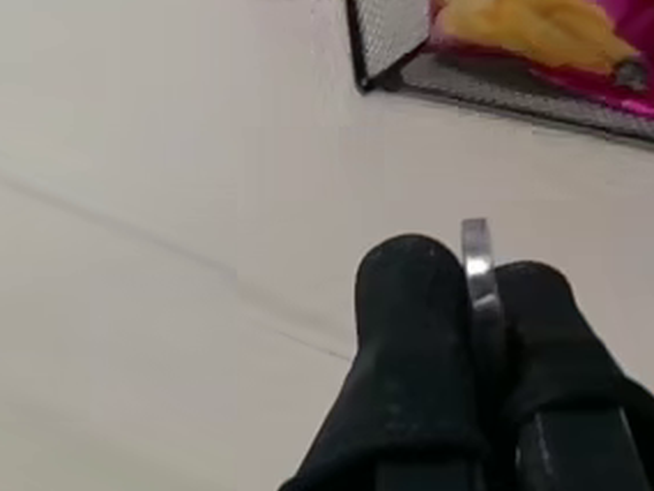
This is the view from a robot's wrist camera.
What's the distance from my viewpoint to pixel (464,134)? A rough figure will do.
17 inches

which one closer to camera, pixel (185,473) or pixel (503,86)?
pixel (185,473)

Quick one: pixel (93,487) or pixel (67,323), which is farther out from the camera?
pixel (67,323)

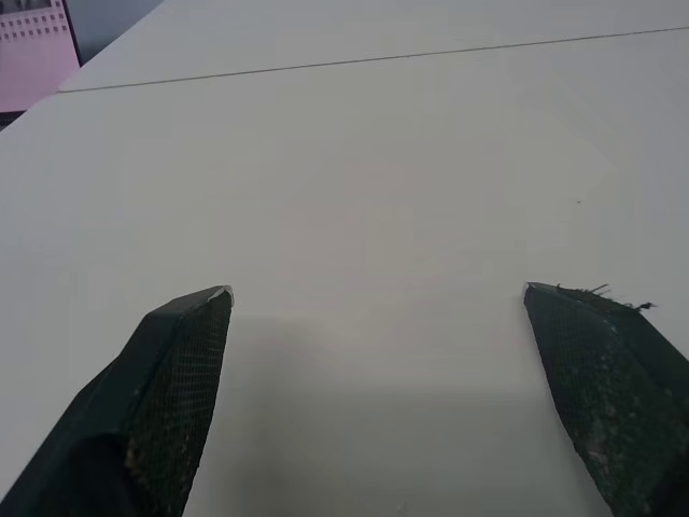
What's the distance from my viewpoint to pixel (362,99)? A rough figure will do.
8 inches

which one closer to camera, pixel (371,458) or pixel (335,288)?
pixel (371,458)

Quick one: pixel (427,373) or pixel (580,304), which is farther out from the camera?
pixel (427,373)

